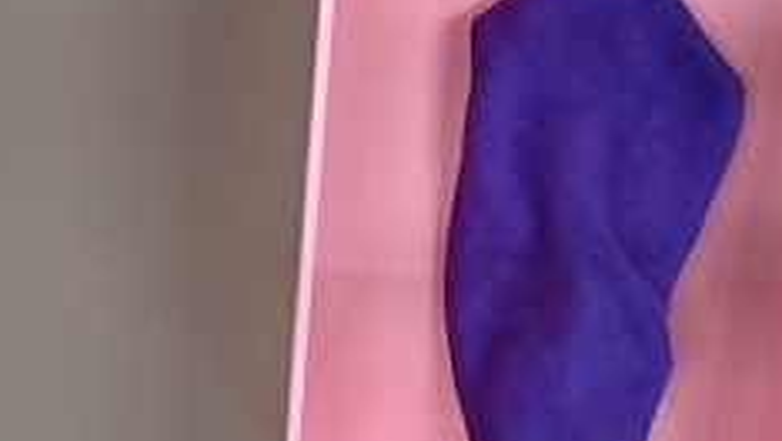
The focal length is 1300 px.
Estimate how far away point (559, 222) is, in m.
0.543
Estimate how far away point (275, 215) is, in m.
0.570
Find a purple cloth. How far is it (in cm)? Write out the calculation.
Location: (606, 105)
Endpoints: (456, 194), (699, 222)
Apparent size = √((699 - 456)² + (222 - 194)²) = 245 px
True size ≈ 10.6 cm
Distance = focal length · true size / apparent size = 1300 · 10.6 / 245 = 56.2 cm
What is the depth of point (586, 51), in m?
0.527
